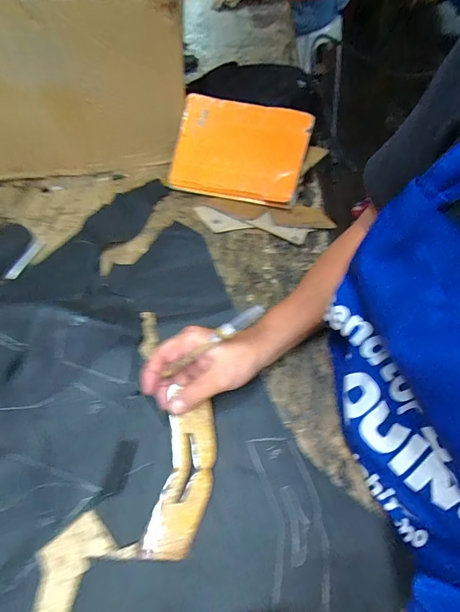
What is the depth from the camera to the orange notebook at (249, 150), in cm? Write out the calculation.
Edge pixels: (177, 139), (304, 160)
True size across the line of sight ≈ 19.4 cm
Size in pixels = √((304 − 177)² + (160 − 139)²) = 129 px
Focal length ≈ 330 px
Distance from the camera = focal length × true size ÷ size in pixels = 330 × 19.4 ÷ 129 = 49.6 cm
